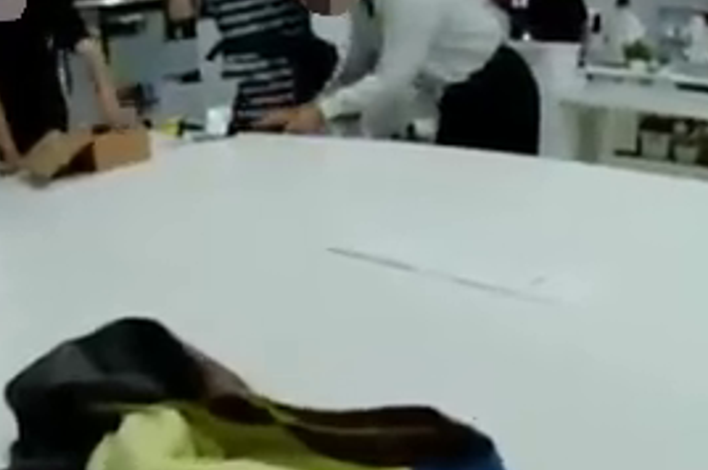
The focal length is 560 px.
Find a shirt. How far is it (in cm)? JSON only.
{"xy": [429, 35], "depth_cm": 140.3}
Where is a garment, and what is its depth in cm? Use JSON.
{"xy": [6, 51], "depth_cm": 133.2}
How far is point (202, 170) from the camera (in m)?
1.17
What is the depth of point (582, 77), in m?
2.41
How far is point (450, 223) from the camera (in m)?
0.73
